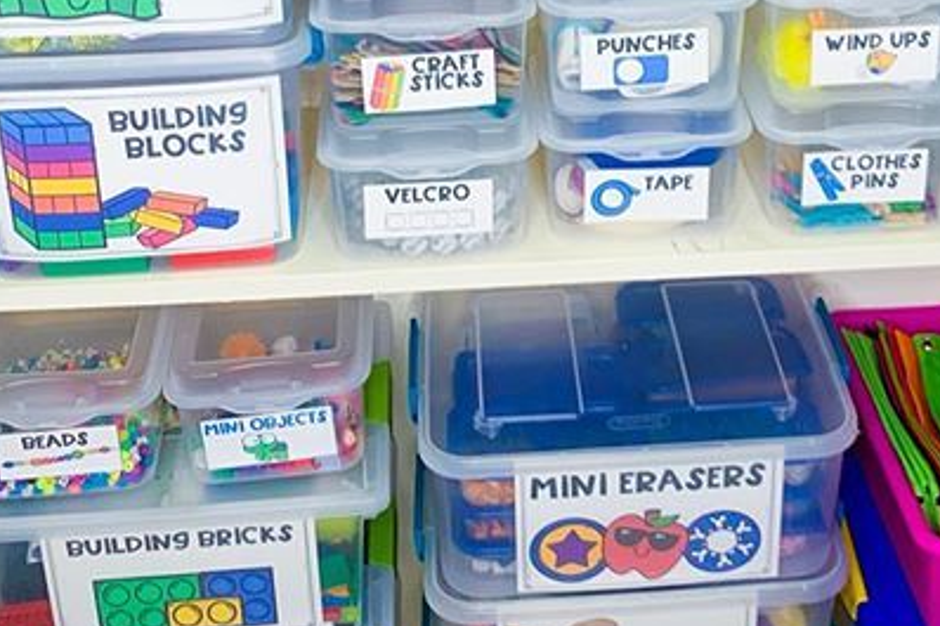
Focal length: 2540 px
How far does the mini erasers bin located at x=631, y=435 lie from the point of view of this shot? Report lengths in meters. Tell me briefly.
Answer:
1.69 m.
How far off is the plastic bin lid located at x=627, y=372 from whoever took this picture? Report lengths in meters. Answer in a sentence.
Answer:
The depth is 1.76 m.
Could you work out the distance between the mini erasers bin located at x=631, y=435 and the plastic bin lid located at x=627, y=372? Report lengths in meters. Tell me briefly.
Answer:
Approximately 0.07 m.
